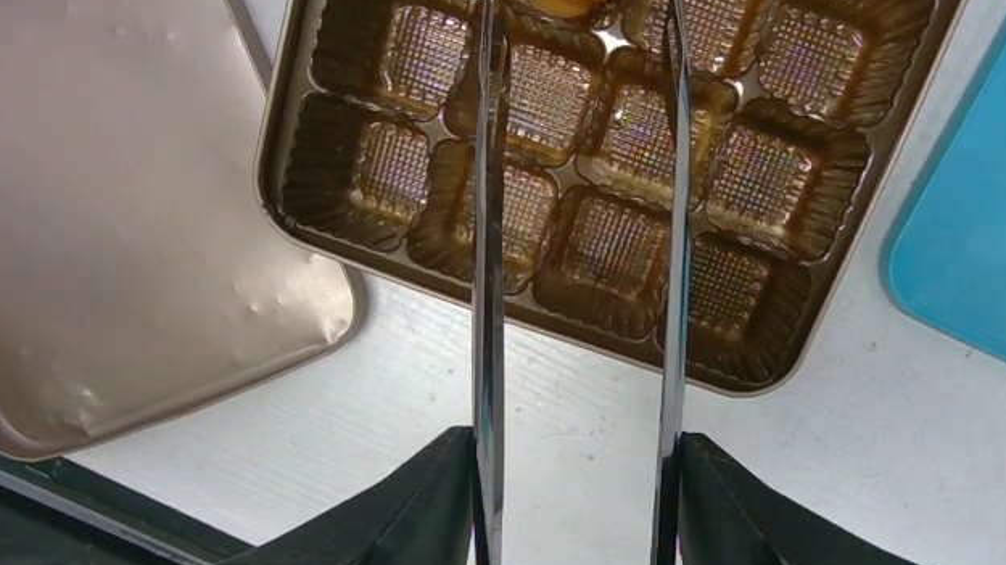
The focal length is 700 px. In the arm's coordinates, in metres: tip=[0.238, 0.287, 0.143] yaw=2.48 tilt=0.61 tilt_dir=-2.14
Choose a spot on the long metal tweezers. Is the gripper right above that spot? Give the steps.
Long metal tweezers: at (675, 23)
Spot straight below the gripper: (593, 346)
Offset right in the picture ≈ 0.025 m
Offset up in the picture ≈ 0.102 m
Picture right, in the arm's axes = (cos(yaw), sin(yaw)) = (cos(2.48), sin(2.48)) = (-0.789, 0.614)
Picture up, in the arm's axes = (-sin(yaw), cos(yaw)) = (-0.614, -0.789)
Move = offset right · picture right + offset up · picture up = 0.025 · (-0.789, 0.614) + 0.102 · (-0.614, -0.789) = (-0.082, -0.065) m
Target = tip + move = (0.238, 0.287) + (-0.082, -0.065) = (0.156, 0.222) m
Length of the move = √((-0.082)² + (-0.065)²) = 0.105 m
Lined up (within 0.02 m)? 0.105 ≥ 0.02, so no
